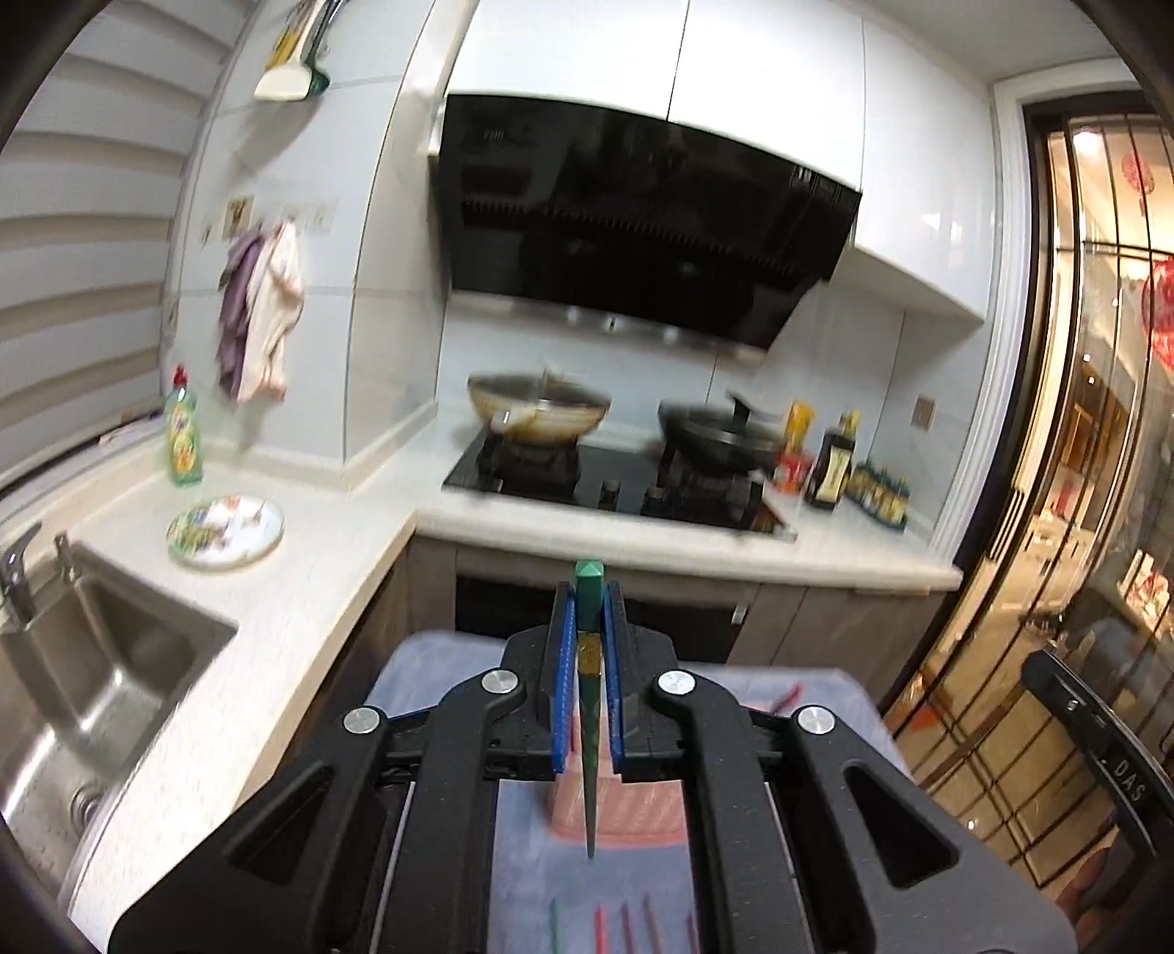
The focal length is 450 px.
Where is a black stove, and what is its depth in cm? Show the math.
Pixel: (577, 475)
Edges: (464, 453), (762, 498)
Apparent size = √((762 − 464)² + (498 − 453)²) = 301 px
Actual size ≈ 70.8 cm
Depth = focal length × actual size / apparent size = 450 × 70.8 / 301 = 105.8 cm
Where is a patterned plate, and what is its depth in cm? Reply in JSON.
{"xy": [226, 531], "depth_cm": 51.3}
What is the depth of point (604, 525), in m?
0.831
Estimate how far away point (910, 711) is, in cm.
96.6
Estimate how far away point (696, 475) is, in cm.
106.4
